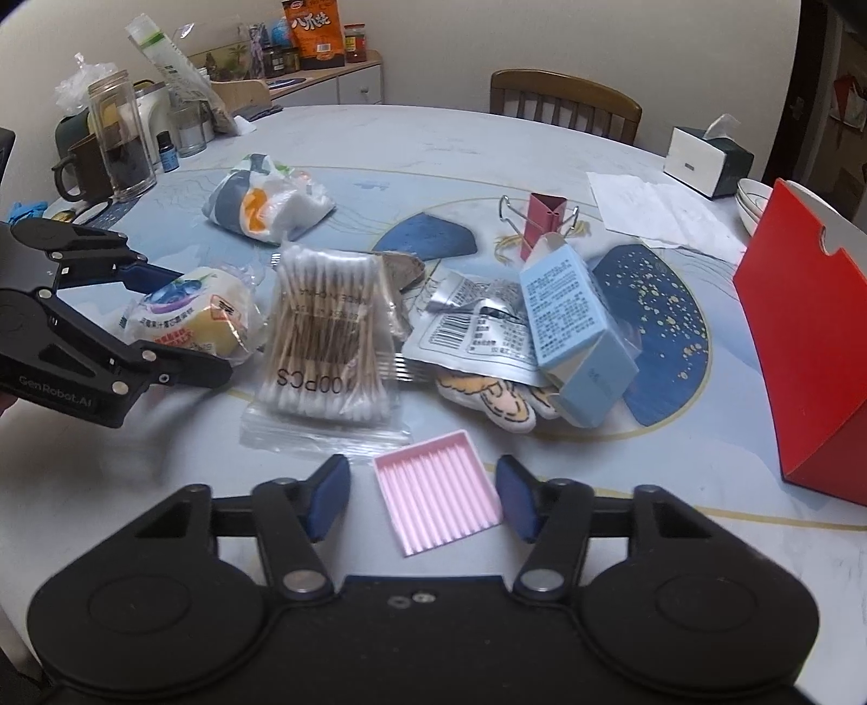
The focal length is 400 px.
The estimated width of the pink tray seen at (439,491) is 4.4 centimetres.
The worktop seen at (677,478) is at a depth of 16.4 centimetres.
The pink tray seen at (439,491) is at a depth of 16.1 centimetres.
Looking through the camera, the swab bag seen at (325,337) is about 16.7 centimetres away.
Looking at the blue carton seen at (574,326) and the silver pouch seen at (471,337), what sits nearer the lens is the blue carton.
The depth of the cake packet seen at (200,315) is 17.2 centimetres.
